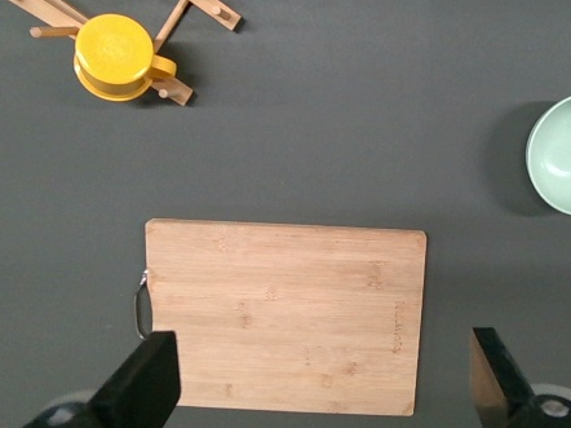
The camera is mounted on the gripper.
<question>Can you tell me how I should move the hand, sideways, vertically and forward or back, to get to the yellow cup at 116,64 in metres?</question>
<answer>0.215 m left, then 0.136 m up, then 0.314 m forward.</answer>
